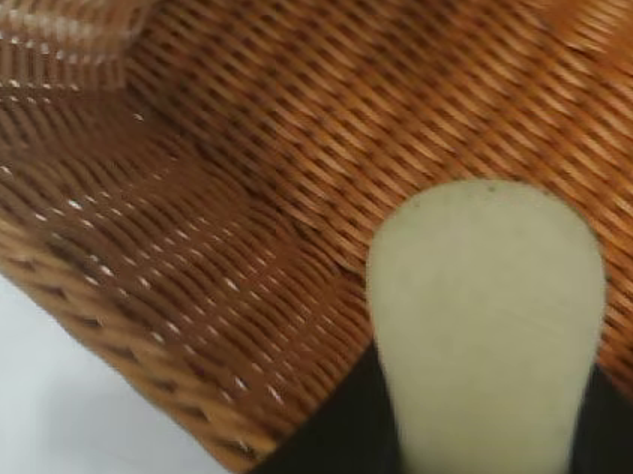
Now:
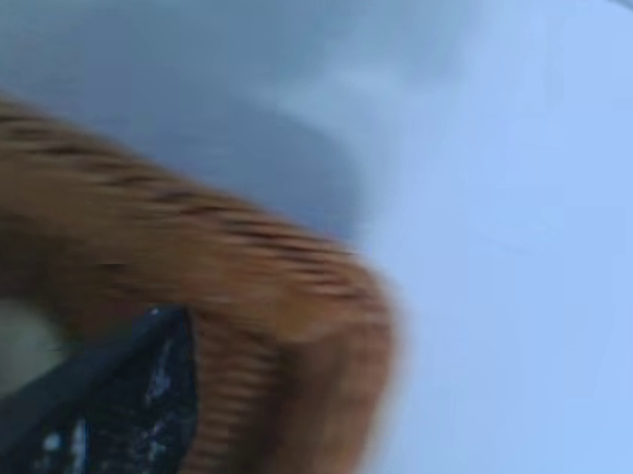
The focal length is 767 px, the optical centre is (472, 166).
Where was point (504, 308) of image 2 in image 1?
out of view
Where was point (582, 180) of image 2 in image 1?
out of view
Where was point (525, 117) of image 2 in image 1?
out of view
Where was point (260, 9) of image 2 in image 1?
out of view
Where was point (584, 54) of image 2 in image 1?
out of view
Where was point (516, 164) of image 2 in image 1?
out of view
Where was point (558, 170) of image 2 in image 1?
out of view
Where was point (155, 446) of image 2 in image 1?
on the gripper
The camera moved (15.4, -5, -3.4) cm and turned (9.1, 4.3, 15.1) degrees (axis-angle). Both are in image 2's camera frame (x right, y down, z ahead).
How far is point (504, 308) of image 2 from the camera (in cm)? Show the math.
Match in image 1: out of view, so can't triangulate
Estimated depth: about 29.7 cm
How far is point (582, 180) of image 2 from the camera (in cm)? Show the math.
Match in image 1: out of view, so can't triangulate
Estimated depth: about 30.6 cm
